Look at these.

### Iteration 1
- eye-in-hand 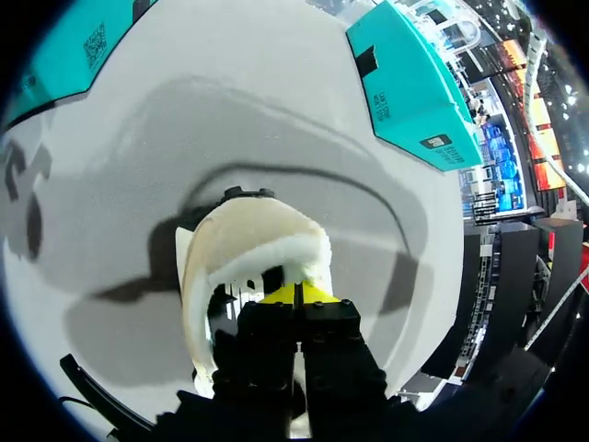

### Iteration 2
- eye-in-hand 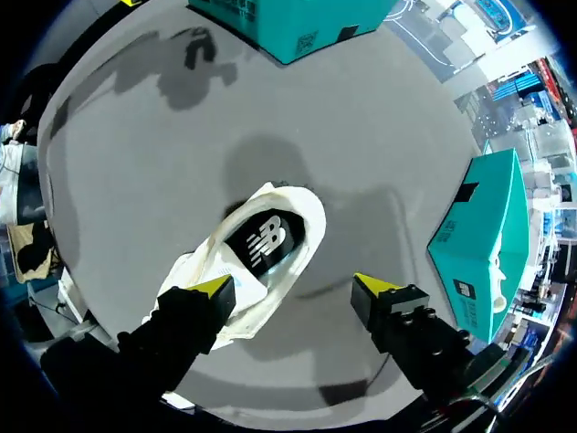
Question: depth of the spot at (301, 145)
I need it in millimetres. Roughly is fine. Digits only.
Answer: 251

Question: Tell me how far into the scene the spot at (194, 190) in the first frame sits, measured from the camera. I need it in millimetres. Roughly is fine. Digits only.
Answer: 148

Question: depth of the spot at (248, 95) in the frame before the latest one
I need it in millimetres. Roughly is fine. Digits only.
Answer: 178

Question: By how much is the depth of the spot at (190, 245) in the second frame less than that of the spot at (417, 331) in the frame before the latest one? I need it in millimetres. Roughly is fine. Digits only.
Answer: 97

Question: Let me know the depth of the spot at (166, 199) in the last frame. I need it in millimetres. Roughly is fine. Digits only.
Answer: 229

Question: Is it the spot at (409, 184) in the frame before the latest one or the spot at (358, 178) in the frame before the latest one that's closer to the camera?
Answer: spot at (358, 178) in the frame before the latest one

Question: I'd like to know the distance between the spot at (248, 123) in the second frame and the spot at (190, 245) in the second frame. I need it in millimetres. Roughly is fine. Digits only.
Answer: 183

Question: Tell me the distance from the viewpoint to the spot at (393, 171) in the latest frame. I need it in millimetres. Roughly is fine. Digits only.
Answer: 271

